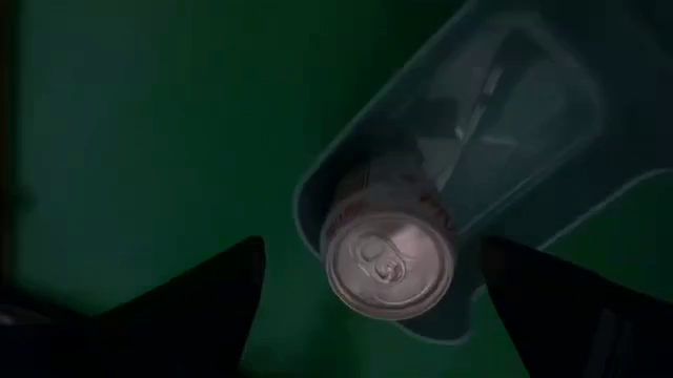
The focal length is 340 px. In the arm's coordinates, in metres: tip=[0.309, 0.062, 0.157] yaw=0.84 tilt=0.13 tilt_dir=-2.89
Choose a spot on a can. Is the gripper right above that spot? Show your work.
Can: pixel (390, 268)
Going straight down, the gripper lands at: (371, 231)
Error right in the image: about 0.008 m
Error up in the image: about -0.015 m
Image right, in the arm's axes = (cos(yaw), sin(yaw)) = (cos(0.84), sin(0.84)) = (0.667, 0.745)
Image up, in the arm's axes = (-sin(yaw), cos(yaw)) = (-0.745, 0.667)
Move = error right * image right + error up * image up = 0.008 * (0.667, 0.745) + (-0.015) * (-0.745, 0.667) = (0.017, -0.004) m
Goal = tip + move = (0.309, 0.062) + (0.017, -0.004) = (0.326, 0.058) m
Distance to move = sqrt(0.017^2 + (-0.004)^2) = 0.017 m
Lined up (within 0.02 m)? 0.017 < 0.02, so yes
